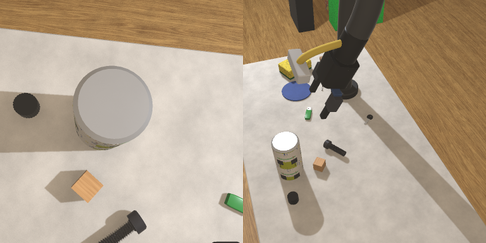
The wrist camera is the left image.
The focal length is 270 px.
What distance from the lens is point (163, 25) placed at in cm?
119.6

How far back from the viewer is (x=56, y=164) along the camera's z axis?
0.326 meters

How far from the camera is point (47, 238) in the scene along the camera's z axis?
313 mm

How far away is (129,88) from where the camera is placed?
8.84 inches

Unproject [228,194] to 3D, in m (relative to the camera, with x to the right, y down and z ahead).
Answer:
(0.139, 0.095, 0.347)

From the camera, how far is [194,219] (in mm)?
340

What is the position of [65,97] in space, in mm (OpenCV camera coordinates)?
(-68, -30, 339)

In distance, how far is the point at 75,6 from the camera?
1148 millimetres

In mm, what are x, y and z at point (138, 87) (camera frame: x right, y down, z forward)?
(14, -28, 226)

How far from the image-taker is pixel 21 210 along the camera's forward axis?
313mm

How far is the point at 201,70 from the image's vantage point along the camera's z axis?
14.61 inches

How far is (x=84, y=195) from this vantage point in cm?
30.1
